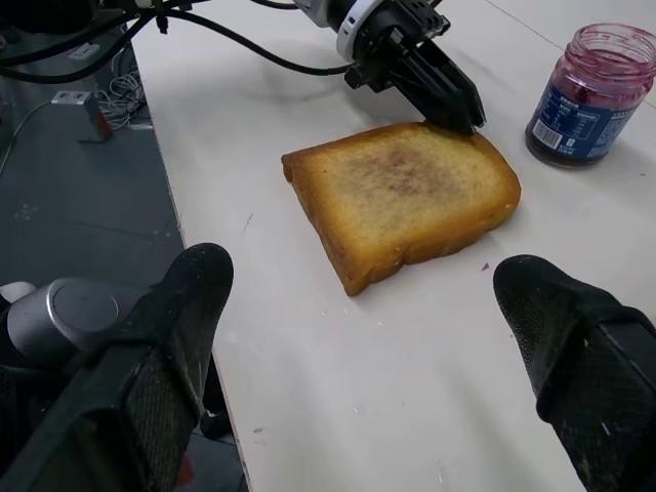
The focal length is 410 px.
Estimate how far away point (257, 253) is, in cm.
25.0
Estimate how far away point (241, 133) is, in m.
0.319
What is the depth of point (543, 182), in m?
0.280
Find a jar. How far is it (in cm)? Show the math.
Location: (602, 77)
Edges: (554, 70), (629, 117)
Span in pixels = √((629 - 554)² + (117 - 70)²) = 89 px
Physical span ≈ 5.4 cm
Depth = focal length · physical span / span in pixels = 410 · 5.4 / 89 = 24.9 cm
